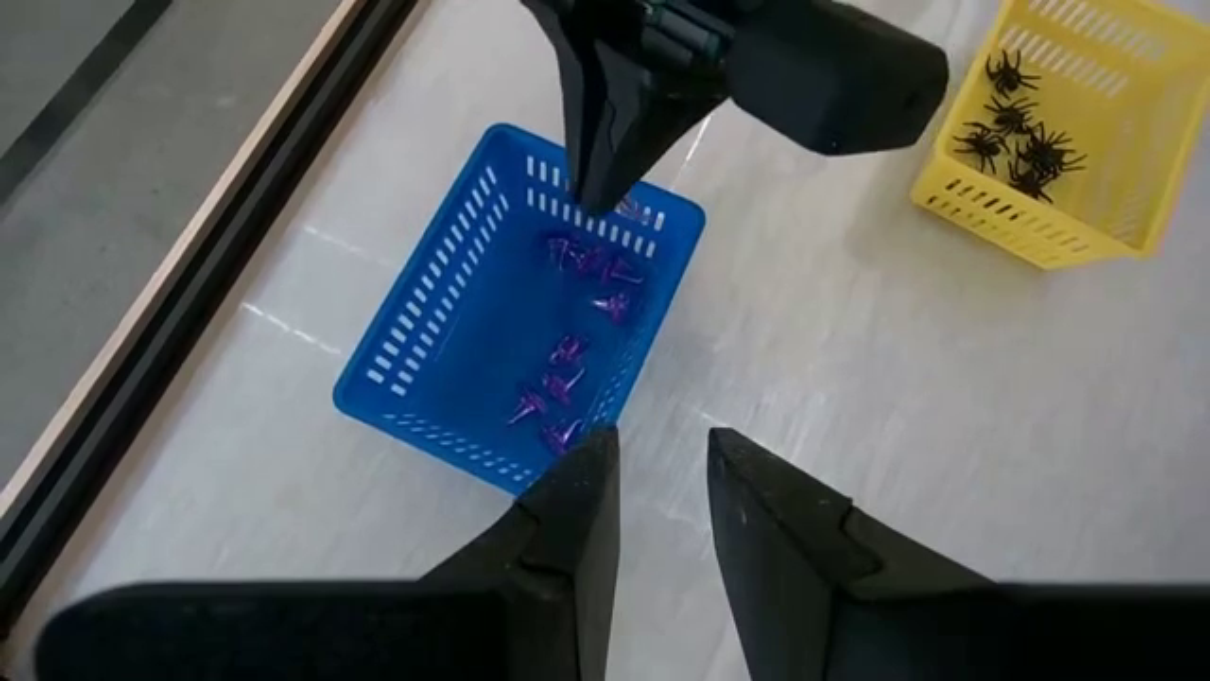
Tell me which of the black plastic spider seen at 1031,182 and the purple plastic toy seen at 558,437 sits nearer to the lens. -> the purple plastic toy
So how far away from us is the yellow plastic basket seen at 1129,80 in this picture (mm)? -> 355 millimeters
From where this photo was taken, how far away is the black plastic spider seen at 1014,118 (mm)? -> 365 millimeters
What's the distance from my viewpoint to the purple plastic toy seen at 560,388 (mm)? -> 317 millimeters
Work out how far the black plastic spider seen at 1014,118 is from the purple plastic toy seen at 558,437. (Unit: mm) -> 331 millimeters
